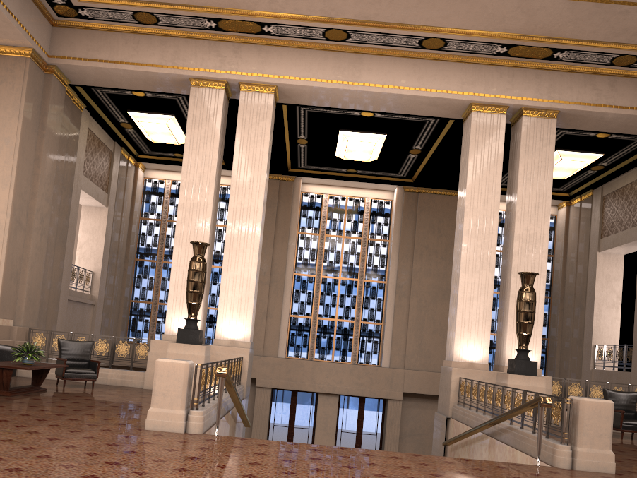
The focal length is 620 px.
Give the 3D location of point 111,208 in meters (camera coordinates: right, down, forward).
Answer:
(-5.89, -0.85, 17.71)

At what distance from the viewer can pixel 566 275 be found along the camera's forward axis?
63.4 feet

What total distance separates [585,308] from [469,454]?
9284 mm

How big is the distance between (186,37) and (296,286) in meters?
8.97

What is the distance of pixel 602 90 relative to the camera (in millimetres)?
13102

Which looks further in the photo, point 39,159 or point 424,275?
point 424,275

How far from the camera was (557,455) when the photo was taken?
22.7 feet

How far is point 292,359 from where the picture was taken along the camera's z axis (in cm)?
1843

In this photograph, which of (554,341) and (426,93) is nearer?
(426,93)

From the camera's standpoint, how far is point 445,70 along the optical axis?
43.0 feet

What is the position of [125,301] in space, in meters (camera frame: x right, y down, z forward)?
(-6.00, 1.92, 19.07)

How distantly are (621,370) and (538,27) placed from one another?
40.6 feet

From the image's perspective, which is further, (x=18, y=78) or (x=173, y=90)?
(x=173, y=90)

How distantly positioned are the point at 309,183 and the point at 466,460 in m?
14.4

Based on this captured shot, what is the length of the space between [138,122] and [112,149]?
213 centimetres

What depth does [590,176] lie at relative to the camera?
17727mm

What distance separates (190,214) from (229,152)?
5534 mm

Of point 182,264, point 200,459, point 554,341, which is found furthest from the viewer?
point 554,341

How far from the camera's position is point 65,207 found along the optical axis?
14414 millimetres

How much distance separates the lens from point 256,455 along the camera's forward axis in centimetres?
589

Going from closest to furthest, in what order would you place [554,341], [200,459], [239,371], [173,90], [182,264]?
[200,459] < [239,371] < [182,264] < [173,90] < [554,341]

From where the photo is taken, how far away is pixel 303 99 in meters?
13.7

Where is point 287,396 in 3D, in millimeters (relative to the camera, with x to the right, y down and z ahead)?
(-943, 4829, 18708)
